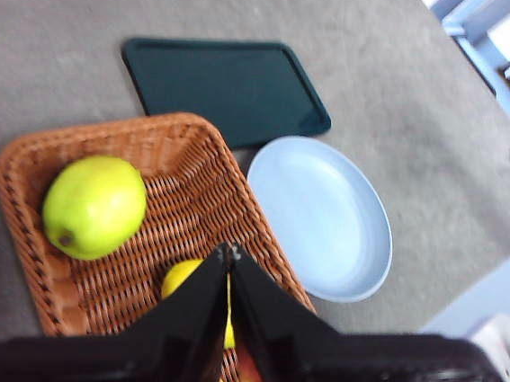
To fit around the green apple at [94, 202], the fingers should spread 8.0 cm.
The camera sees the green apple at [94, 202] at a depth of 28.8 cm.
The distance from the basket at [202, 205] to the light blue plate at [325, 213] is 17.6 cm.
The scene depth at the light blue plate at [325, 213] is 50.3 cm.
